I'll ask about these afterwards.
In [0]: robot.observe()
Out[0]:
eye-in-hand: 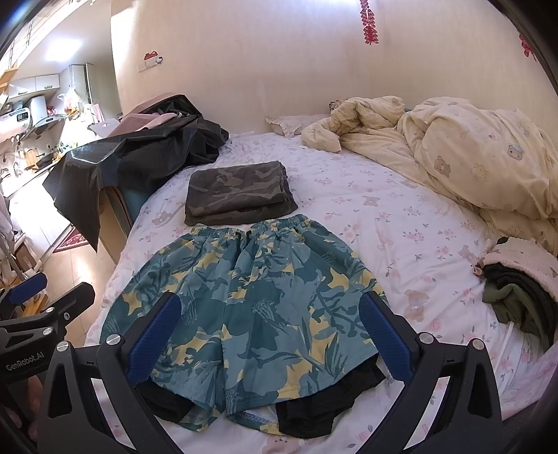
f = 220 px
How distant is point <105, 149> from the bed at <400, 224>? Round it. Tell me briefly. Straight-line distance, the bed at <400, 224> to point <105, 149>: 92 cm.
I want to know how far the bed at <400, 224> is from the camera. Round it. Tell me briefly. The depth of the bed at <400, 224> is 44 cm.
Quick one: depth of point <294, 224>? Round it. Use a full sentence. By my estimate, point <294, 224> is 47 cm from the camera.
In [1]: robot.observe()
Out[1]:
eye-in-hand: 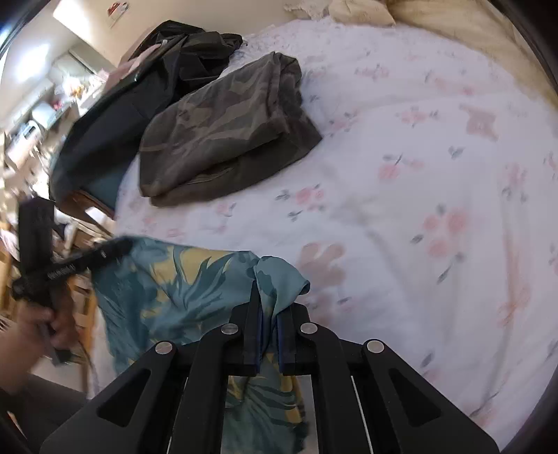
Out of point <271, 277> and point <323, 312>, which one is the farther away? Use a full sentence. Given point <271, 277> and point <323, 312>, the farther one from the lens is point <323, 312>.
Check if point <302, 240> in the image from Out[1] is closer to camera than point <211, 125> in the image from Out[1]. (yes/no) Yes
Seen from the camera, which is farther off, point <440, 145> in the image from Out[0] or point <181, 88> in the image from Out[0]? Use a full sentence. Between point <440, 145> in the image from Out[0] and point <181, 88> in the image from Out[0], the more distant from the lens is point <181, 88> in the image from Out[0].
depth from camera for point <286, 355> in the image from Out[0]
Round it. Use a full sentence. Seen from the camera, point <286, 355> in the image from Out[0] lies at a depth of 23 cm.
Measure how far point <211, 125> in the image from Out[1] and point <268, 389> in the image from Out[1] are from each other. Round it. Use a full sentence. Point <211, 125> in the image from Out[1] and point <268, 389> in the image from Out[1] sit about 31 cm from each other.
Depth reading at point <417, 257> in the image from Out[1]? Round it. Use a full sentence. The distance between the lens and point <417, 257> in the image from Out[1] is 13 cm.
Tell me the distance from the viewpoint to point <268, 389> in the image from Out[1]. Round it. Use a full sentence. From where the picture was taken, point <268, 389> in the image from Out[1] is about 10 cm away.
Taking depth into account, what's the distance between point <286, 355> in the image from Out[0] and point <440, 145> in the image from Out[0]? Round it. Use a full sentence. Point <286, 355> in the image from Out[0] and point <440, 145> in the image from Out[0] sit about 69 cm from each other.
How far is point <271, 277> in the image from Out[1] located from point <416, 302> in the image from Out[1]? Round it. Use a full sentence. The distance from point <271, 277> in the image from Out[1] to point <416, 302> in the image from Out[1] is 10 cm.
